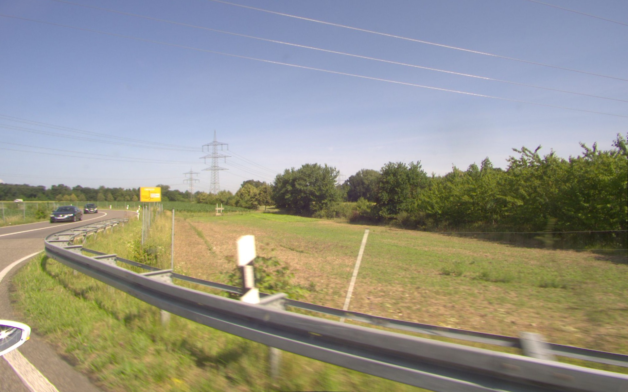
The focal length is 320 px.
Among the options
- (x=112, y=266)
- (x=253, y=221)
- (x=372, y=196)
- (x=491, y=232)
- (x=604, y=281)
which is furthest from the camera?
(x=253, y=221)

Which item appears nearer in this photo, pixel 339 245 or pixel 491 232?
pixel 339 245

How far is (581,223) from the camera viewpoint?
696 inches

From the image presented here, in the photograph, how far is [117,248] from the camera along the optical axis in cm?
1282

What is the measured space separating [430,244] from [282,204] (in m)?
47.6

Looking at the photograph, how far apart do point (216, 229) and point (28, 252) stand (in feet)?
73.0

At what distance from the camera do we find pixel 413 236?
23.2 meters

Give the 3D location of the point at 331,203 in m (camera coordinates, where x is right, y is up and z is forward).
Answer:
(2.88, -0.22, 52.88)

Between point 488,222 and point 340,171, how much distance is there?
29.0m

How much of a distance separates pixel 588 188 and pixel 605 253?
3.39 meters

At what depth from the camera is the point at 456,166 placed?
115ft

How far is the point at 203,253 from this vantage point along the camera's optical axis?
53.0ft

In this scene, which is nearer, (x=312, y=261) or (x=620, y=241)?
(x=312, y=261)

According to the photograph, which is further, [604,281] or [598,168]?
[598,168]

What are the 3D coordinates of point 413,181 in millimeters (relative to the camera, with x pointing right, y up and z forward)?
(11284, 2252, 36434)

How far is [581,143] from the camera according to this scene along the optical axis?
17380mm

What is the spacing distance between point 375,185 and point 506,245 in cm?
2180

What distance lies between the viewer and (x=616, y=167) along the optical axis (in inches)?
612

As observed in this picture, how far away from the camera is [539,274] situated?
35.3ft

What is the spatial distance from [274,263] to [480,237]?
663 inches

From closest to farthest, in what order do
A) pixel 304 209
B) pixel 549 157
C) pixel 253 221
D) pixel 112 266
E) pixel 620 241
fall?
pixel 112 266 → pixel 620 241 → pixel 549 157 → pixel 253 221 → pixel 304 209

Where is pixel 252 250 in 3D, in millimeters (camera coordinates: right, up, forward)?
(-3274, -2477, 17038)

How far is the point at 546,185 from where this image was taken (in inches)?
842
